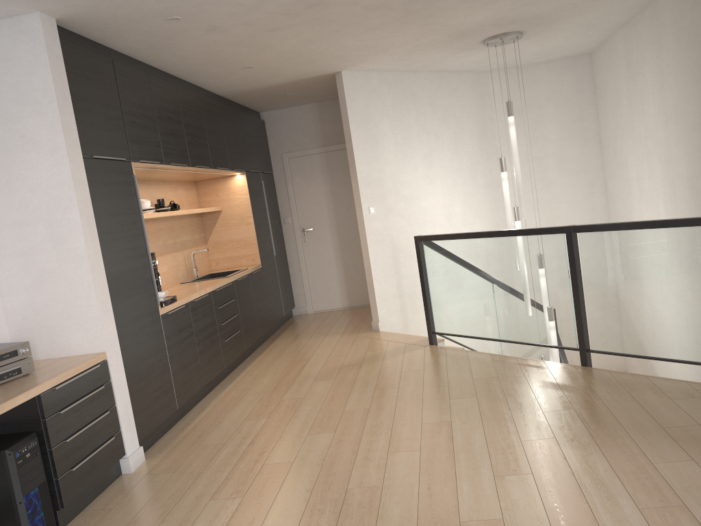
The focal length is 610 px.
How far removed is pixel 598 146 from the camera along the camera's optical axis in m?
7.39

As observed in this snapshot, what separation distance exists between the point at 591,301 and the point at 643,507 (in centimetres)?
192

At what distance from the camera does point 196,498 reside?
3167 mm

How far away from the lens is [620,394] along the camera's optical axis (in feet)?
12.1

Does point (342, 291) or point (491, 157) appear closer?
point (491, 157)

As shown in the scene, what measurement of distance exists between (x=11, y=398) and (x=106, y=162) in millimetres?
1658

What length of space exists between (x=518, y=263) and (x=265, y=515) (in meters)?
2.69

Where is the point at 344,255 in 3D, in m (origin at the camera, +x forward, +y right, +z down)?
(7.97, -0.08, -0.09)

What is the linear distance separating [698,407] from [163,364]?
335 centimetres

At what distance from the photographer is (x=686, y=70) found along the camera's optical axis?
4771mm

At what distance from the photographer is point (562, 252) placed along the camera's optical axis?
4292 mm

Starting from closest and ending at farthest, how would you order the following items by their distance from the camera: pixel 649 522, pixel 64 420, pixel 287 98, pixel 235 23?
pixel 649 522
pixel 64 420
pixel 235 23
pixel 287 98

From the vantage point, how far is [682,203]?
5.20 metres

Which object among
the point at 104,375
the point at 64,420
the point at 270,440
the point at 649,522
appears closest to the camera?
the point at 649,522

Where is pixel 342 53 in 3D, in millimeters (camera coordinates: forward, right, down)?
(5386, -70, -1861)

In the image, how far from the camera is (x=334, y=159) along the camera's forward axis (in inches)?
308

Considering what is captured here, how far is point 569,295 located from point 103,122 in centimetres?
336

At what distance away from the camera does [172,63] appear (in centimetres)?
486

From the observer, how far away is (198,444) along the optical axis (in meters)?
3.94

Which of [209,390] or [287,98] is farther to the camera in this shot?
[287,98]

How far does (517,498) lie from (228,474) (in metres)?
1.59

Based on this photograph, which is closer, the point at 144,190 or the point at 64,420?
the point at 64,420

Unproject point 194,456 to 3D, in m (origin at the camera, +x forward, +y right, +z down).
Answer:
(3.74, -0.96, 1.19)
